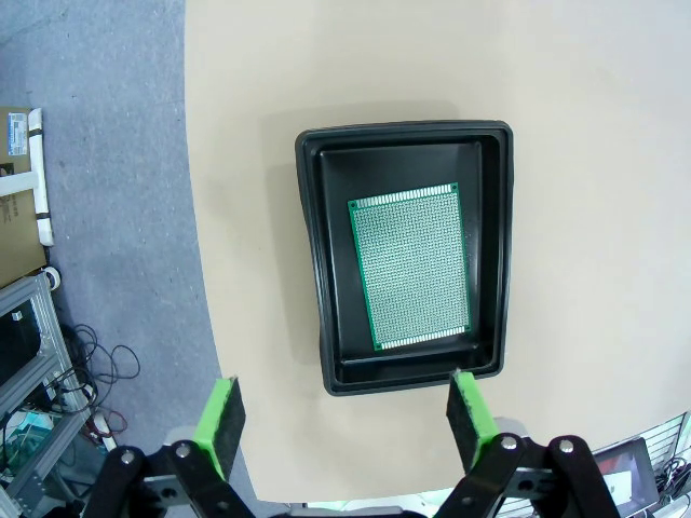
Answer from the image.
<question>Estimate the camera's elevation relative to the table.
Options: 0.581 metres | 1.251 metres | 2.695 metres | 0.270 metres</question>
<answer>0.270 metres</answer>
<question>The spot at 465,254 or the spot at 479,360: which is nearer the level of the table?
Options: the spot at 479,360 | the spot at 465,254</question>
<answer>the spot at 465,254</answer>
